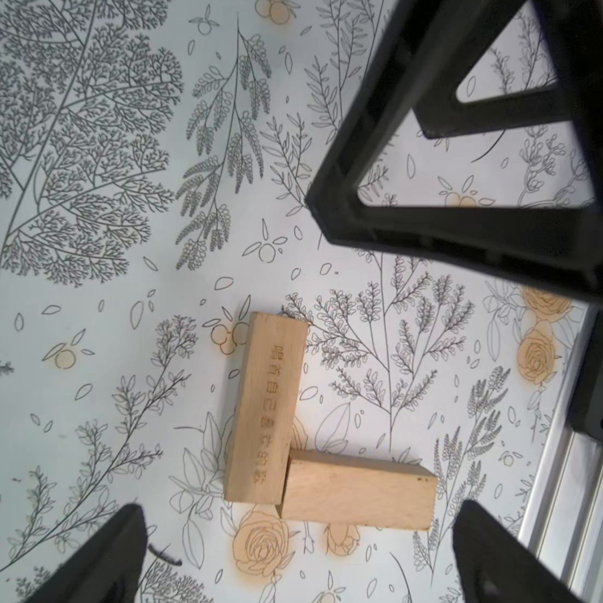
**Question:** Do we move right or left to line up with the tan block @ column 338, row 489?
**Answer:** right

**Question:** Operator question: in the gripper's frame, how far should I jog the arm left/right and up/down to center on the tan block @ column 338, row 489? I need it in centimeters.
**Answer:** 2.0 centimetres to the right, 5.3 centimetres down

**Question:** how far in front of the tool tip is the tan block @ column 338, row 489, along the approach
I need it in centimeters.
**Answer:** 5.1 centimetres

